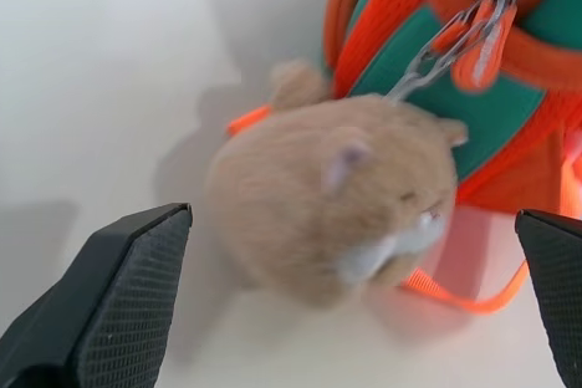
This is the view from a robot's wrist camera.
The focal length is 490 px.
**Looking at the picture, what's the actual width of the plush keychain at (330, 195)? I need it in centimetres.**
My estimate is 6.6cm.

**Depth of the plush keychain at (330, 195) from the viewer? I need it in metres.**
It's 0.125m away.

